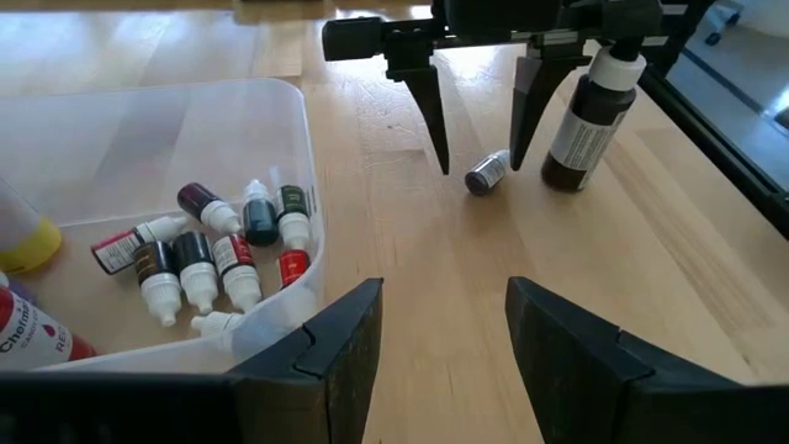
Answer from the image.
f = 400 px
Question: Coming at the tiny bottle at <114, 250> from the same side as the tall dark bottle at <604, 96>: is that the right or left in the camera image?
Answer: right

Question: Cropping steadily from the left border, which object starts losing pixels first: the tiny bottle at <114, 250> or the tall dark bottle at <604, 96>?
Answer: the tiny bottle

